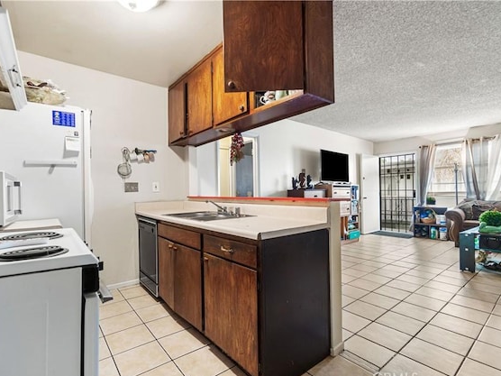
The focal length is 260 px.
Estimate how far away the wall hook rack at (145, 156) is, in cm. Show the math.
Endpoints: (129, 155), (155, 158)
Actual span ≈ 29.4 cm
Span in pixels = √((155 - 129)² + (158 - 155)²) = 26 px
Depth = focal length · actual span / span in pixels = 260 · 29.4 / 26 = 294.0 cm
